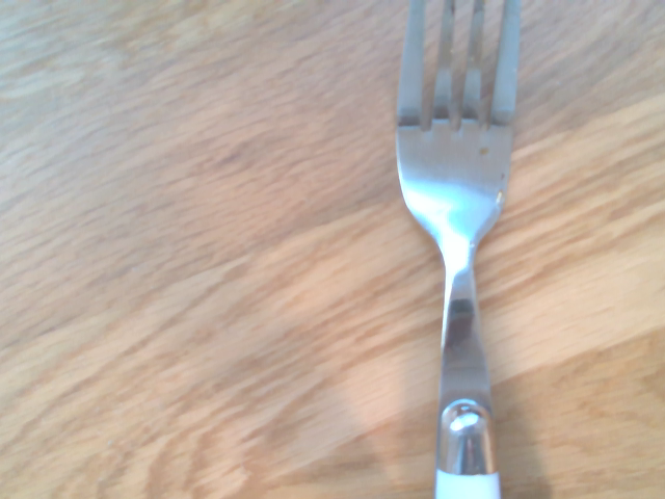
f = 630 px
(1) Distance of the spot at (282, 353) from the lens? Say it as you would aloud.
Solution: Fourteen centimetres.
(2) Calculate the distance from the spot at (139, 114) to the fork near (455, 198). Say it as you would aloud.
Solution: Seven centimetres.
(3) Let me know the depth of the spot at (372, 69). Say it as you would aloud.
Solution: Fifteen centimetres.
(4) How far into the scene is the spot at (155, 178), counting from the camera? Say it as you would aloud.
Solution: Fifteen centimetres.
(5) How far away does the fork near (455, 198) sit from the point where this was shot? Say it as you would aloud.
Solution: Fourteen centimetres.
